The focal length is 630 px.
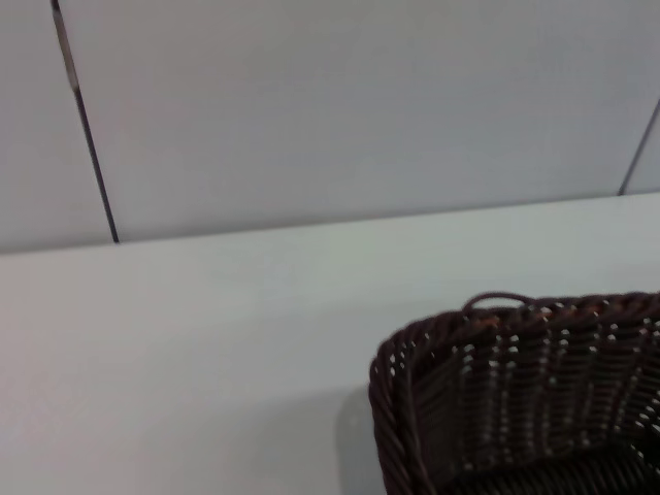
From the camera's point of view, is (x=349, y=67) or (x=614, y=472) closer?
(x=614, y=472)

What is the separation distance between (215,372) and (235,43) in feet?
0.677

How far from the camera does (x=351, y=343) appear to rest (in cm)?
40.1

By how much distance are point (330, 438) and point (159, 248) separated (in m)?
0.206

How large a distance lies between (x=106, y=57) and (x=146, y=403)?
0.213 m

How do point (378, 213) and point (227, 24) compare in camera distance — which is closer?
point (227, 24)

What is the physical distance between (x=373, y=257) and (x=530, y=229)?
12.8 centimetres

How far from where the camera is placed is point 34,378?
1.242 feet

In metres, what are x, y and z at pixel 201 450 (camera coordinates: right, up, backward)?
(-0.066, -0.109, -0.343)

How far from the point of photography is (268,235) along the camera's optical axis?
48.5 centimetres

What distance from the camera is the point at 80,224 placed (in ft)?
1.550

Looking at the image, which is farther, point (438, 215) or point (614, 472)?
point (438, 215)

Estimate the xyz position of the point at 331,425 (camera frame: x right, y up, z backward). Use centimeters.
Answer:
(0.5, -9.9, -35.5)

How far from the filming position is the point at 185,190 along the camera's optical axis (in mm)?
467

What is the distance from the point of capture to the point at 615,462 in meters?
0.342

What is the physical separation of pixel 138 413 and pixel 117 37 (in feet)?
0.738

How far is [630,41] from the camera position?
0.435 meters

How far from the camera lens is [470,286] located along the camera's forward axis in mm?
445

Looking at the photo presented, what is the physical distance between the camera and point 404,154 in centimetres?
47.5

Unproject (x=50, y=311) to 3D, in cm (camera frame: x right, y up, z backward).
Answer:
(-18.2, -4.1, -42.2)

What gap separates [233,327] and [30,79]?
20.1cm
